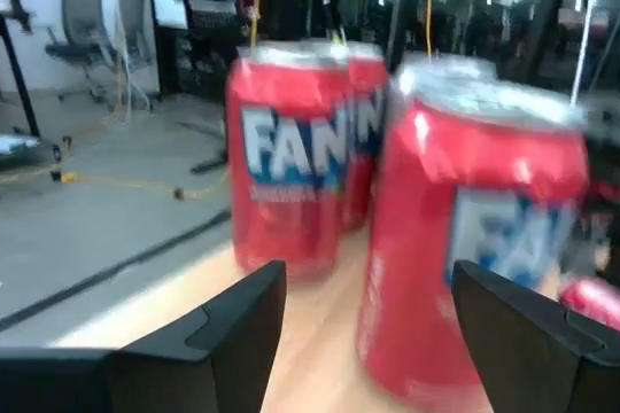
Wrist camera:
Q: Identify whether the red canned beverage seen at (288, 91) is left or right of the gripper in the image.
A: left
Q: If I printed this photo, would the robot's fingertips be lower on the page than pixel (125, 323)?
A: no
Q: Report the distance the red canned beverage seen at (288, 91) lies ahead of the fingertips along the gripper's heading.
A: approximately 7.5 centimetres
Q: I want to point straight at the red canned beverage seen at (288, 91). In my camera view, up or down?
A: up
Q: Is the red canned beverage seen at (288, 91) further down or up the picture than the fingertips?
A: up
